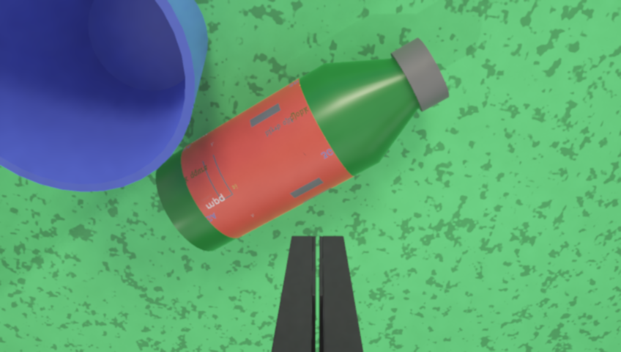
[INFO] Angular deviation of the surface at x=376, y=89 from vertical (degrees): 52
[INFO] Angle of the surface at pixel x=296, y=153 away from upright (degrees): 79
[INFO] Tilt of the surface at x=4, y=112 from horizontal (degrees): 81
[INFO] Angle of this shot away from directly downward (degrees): 25
